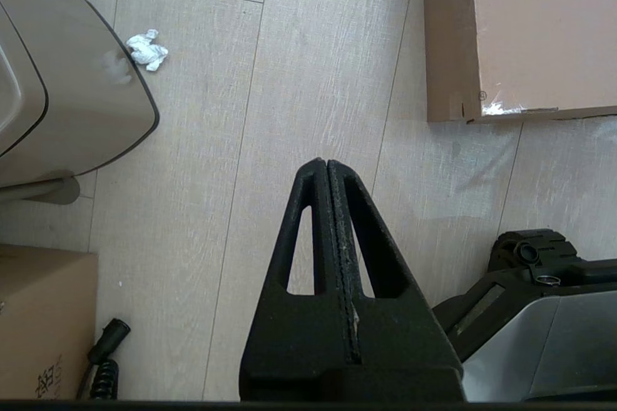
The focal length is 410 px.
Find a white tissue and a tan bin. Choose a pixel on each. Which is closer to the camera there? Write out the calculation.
White tissue: pixel (149, 53), depth ≈ 56.1 cm
Tan bin: pixel (66, 112), depth ≈ 37.7 cm
Compare the depths: 37.7 < 56.1
Closer to the camera: tan bin
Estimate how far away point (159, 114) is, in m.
0.59
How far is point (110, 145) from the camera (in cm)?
53.0
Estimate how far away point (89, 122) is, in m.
0.43
